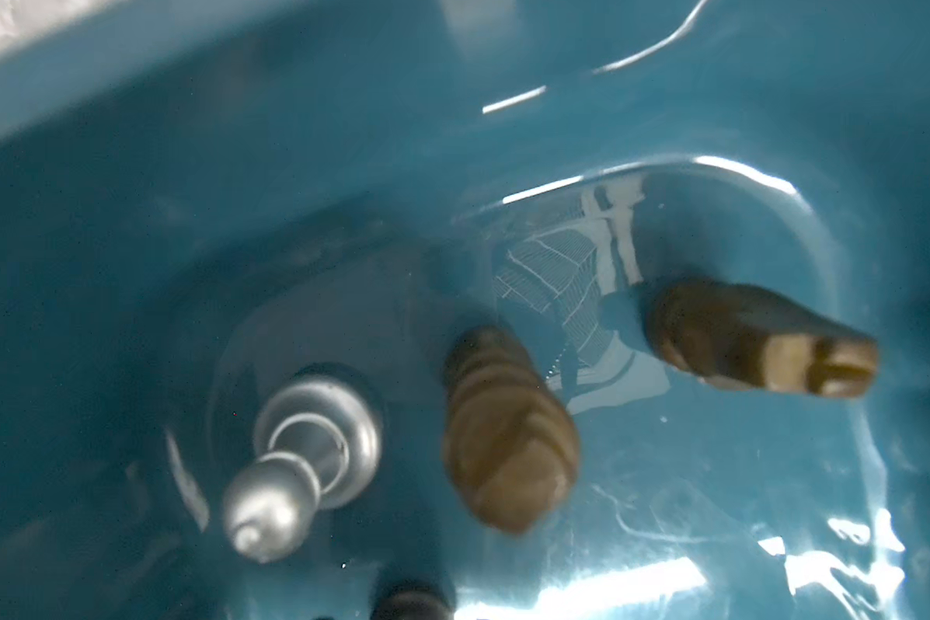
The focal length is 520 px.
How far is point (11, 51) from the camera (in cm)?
10.5
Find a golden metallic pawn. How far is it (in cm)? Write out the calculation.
Position in the image: (725, 332)
Endpoints: (646, 325), (879, 355)
Size in the image = sqrt((879 - 646)**2 + (355 - 325)**2) = 235 px
Actual size ~ 3.5 cm
Depth = focal length * actual size / size in the image = 520 * 3.5 / 235 = 7.7 cm
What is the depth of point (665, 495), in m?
0.10
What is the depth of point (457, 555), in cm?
10.8
